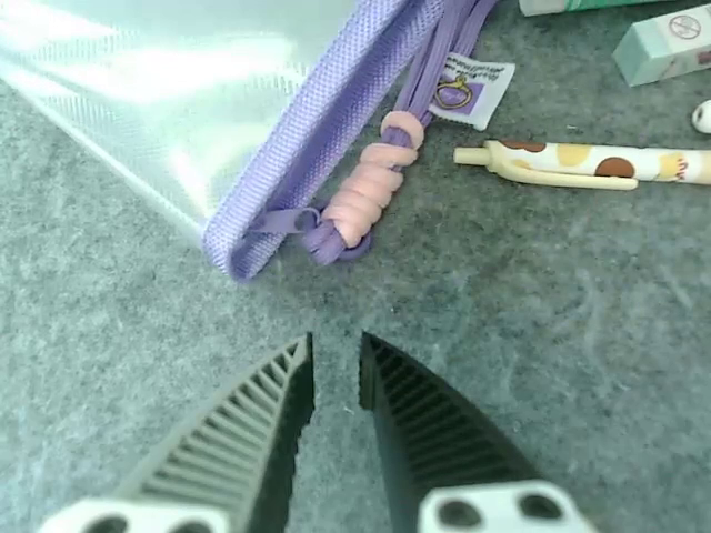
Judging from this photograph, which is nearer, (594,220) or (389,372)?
(389,372)

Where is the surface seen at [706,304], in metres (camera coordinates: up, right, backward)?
(-0.012, 0.110, -0.157)

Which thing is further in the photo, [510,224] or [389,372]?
[510,224]

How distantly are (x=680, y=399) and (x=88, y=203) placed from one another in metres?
0.200

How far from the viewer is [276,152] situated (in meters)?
0.128

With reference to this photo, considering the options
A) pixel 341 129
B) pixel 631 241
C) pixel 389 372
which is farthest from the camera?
pixel 631 241

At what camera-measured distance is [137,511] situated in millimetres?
71

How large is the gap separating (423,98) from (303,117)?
2.28 inches

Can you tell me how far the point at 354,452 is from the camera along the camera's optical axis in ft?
0.485

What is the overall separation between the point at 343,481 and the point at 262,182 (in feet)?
0.288

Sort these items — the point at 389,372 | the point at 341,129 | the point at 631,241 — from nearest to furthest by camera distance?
the point at 389,372
the point at 341,129
the point at 631,241

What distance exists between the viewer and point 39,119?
18.5cm

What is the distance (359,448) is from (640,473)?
0.081 m

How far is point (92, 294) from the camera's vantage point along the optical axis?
6.48 inches

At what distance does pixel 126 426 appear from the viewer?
15.2cm

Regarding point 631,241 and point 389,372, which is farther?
point 631,241

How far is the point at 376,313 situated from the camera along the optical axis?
6.28 inches

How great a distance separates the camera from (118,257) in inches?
6.62

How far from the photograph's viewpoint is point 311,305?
0.161m

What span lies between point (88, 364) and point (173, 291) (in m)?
0.034

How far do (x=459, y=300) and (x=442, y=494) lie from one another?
0.296 feet

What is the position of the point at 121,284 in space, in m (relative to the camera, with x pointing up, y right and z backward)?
(-0.006, -0.076, -0.165)

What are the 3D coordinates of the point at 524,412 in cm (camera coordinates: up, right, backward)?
(-4.3, 5.1, -14.9)
